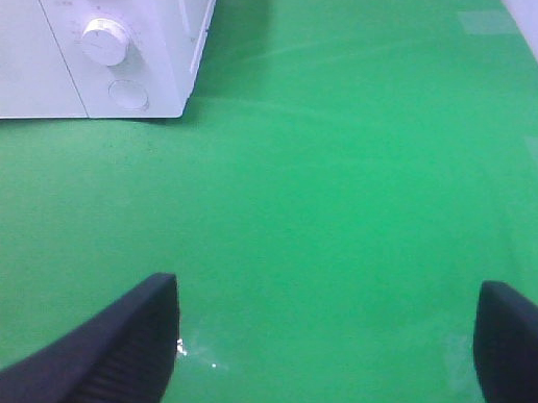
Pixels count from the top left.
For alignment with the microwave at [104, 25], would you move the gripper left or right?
Left, judging by the image.
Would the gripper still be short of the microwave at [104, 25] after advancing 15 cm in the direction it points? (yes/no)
yes
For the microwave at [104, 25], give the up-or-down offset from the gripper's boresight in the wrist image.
A correction of 3.5 cm up.
